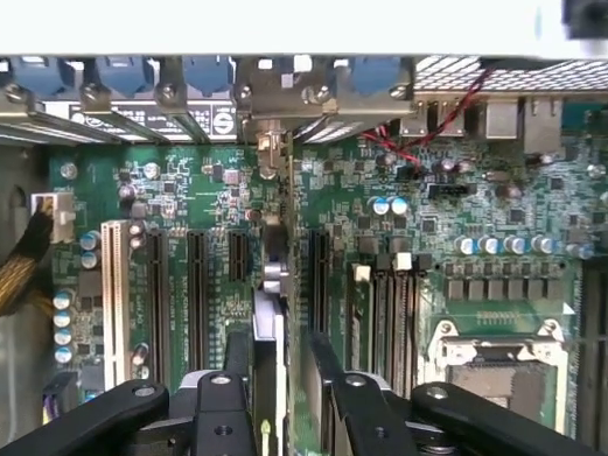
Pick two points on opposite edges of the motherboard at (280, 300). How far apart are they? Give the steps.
True span: about 27.5 cm
Edge pixels: (54, 320), (588, 274)
Apparent span = sqrt((588 - 54)^2 + (320 - 274)^2) = 536 px
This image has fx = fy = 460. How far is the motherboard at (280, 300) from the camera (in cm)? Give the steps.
Depth = focal length * true span / apparent span = 460 * 27.5 / 536 = 23.6 cm
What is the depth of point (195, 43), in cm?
7.9
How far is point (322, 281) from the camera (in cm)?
23.1
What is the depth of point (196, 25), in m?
0.079
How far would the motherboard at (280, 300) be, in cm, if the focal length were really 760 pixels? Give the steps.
Depth = focal length * true span / apparent span = 760 * 27.5 / 536 = 39.0 cm
